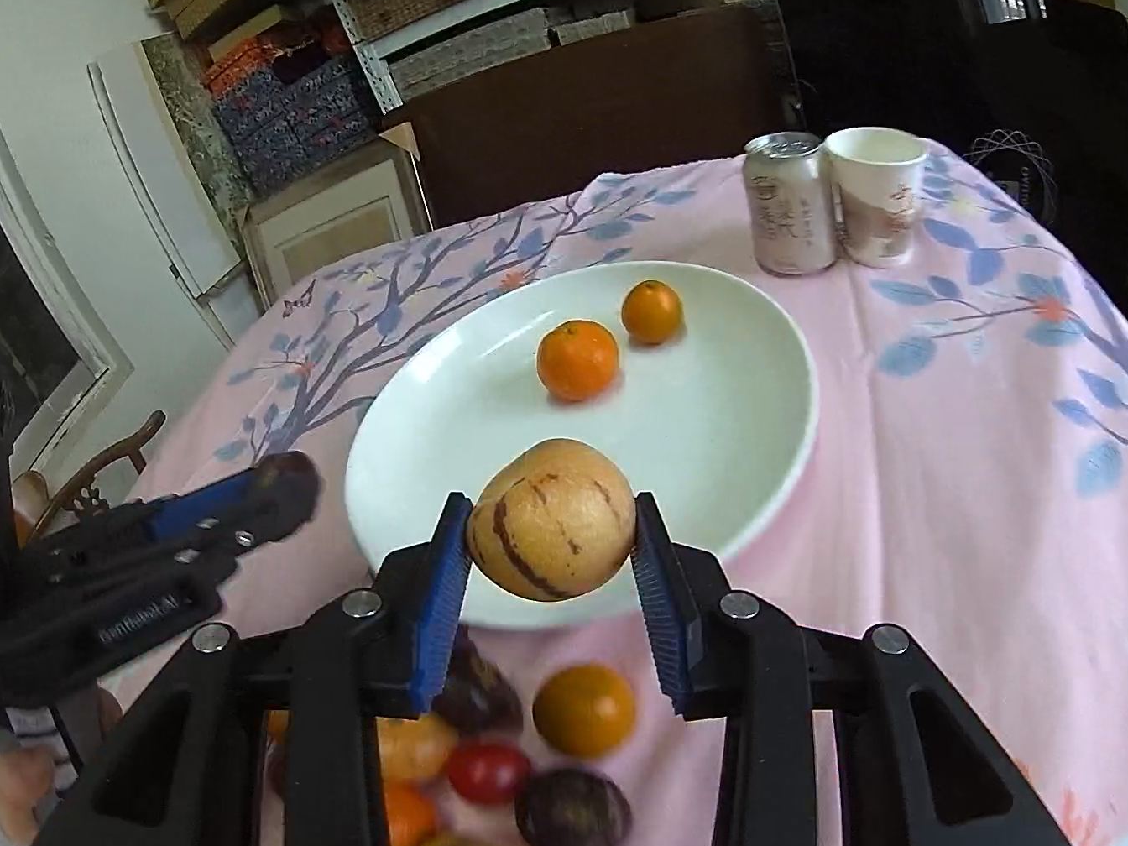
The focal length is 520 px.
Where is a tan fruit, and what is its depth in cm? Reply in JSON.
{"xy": [551, 522], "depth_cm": 10.5}
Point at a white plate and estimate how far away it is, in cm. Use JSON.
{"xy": [706, 420], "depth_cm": 26.1}
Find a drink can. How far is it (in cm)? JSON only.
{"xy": [785, 169], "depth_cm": 29.1}
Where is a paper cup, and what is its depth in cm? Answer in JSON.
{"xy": [878, 166], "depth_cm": 25.2}
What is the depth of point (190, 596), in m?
0.106
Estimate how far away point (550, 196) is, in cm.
114.7
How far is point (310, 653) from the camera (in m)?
0.064
